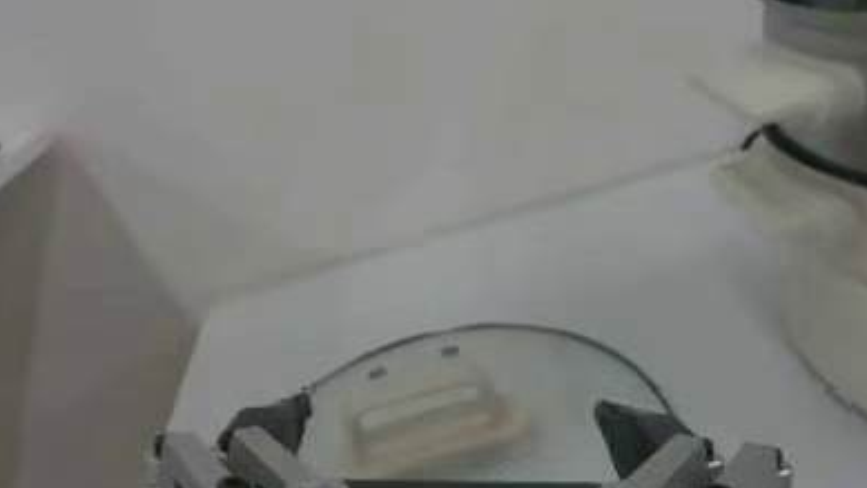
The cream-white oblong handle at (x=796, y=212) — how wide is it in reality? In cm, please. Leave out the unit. 3.2
